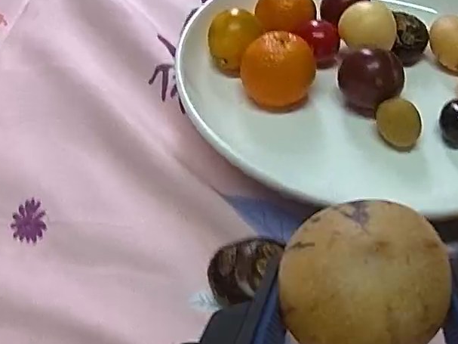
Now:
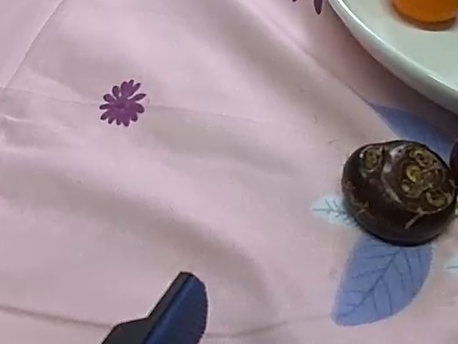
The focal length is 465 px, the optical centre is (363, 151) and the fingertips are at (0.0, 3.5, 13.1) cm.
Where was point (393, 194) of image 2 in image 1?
[247, 287]
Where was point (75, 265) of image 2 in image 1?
out of view
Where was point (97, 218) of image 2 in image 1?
[20, 329]
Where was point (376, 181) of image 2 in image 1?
[231, 279]
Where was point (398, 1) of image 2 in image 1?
[249, 91]
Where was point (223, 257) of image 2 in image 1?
out of view
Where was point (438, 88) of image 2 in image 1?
[280, 186]
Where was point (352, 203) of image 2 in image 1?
[217, 297]
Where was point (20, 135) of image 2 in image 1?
out of view
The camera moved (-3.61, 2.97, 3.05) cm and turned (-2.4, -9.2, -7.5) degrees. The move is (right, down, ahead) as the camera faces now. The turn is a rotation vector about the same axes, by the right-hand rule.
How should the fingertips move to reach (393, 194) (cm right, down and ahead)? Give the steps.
Match in image 1: (247, 287)
Lens distortion: too large to triangulate
Depth by eye ≈ 16.3 cm
Right of the camera = (x - centre x) · depth / focal length = (393 - 363) · 16.3 / 465 = 1.1 cm
Down from the camera = (y - centre y) · depth / focal length = (194 - 151) · 16.3 / 465 = 1.5 cm
Offset = (right, down, depth) - fingertips = (1.1, 1.5, 16.3) - (0.0, 3.5, 13.1) = (1.1, -2.0, 3.2) cm
Between the fingers? no
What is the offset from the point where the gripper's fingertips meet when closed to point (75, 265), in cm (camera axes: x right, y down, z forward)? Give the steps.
Match in image 1: out of view, so can't triangulate
Depth by eye ≈ 14.6 cm
Right of the camera ≈ -10.8 cm
Down from the camera ≈ 4.3 cm
Offset = (right, down, depth) - fingertips = (-10.8, 4.3, 14.6) - (0.0, 3.5, 13.1) = (-10.8, 0.8, 1.5) cm
Between the fingers? no
